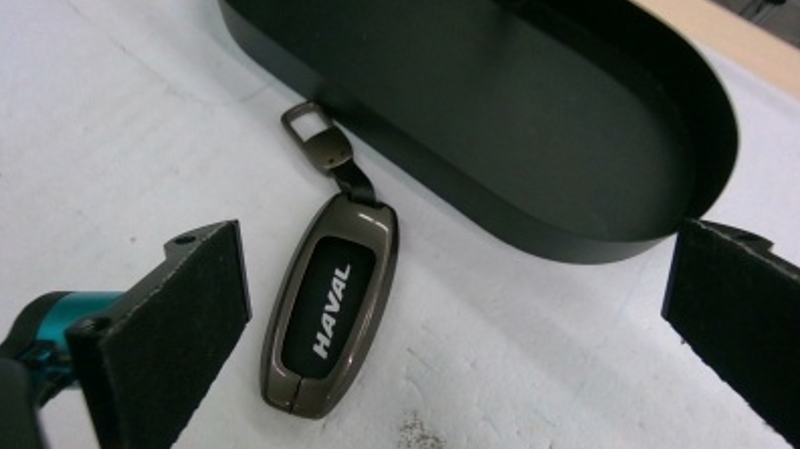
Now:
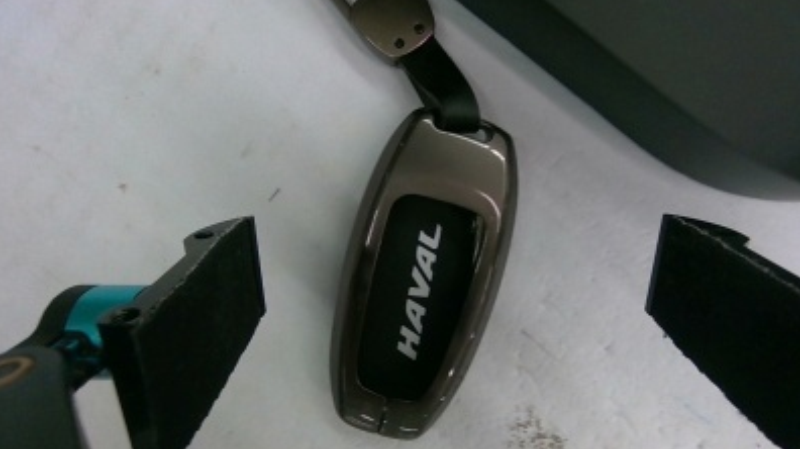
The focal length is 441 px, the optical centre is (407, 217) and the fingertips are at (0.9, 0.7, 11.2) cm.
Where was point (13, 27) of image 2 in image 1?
[91, 144]
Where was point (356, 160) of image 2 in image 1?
[297, 228]
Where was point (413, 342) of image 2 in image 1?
[325, 345]
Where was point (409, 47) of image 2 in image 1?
[336, 162]
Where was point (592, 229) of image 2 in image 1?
[455, 278]
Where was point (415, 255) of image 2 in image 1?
[331, 283]
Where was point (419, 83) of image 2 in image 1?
[340, 179]
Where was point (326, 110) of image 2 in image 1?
[281, 198]
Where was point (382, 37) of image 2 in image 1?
[321, 157]
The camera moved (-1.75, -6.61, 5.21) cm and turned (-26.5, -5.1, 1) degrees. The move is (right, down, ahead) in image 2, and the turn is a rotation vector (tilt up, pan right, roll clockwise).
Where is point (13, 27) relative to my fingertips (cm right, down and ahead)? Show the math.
In image 1: (91, 144)
Lens distortion: small
Without the rotation = (91, 144) rotated by (26.5, 5.1, -1) degrees = (88, -82)
Shift in y = -82 − 27 = -109 px
Pixels from centre = -82 − 217 = -299 px
Depth = (focal length × move down − pixels from centre × move ahead) / shift = (441 × (-6.61) − (-299) × 5.21) / (-109) = (-2915.01 − (-1557.79)) / (-109) = -1357.22 / (-109) = 12.5 cm
Right of the camera = (x − centre x) × depth / focal length = (13 − 407) × 12.5 / 441 = -11.2 cm
Down from the camera = (y − centre y) × depth / focal length = (27 − 217) × 12.5 / 441 = -5.4 cm
Offset = (right, down, depth) − fingertips = (-11.2, -5.4, 12.5) − (0.9, 0.7, 11.2) = (-12.1, -6.1, 1.3) cm
Between the fingers? no
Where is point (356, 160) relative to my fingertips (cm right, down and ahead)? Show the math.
In image 1: (297, 228)
Lens distortion: small
Without the rotation = (297, 228) rotated by (26.5, 5.1, -1) degrees = (328, 14)
Shift in y = 14 − 160 = -146 px
Pixels from centre = 14 − 217 = -203 px
Depth = (focal length × move down − pixels from centre × move ahead) / shift = (441 × (-6.61) − (-203) × 5.21) / (-146) = (-2915.01 − (-1057.63)) / (-146) = -1857.38 / (-146) = 12.7 cm
Right of the camera = (x − centre x) × depth / focal length = (356 − 407) × 12.7 / 441 = -1.5 cm
Down from the camera = (y − centre y) × depth / focal length = (160 − 217) × 12.7 / 441 = -1.6 cm
Offset = (right, down, depth) − fingertips = (-1.5, -1.6, 12.7) − (0.9, 0.7, 11.2) = (-2.4, -2.3, 1.5) cm
Between the fingers? no
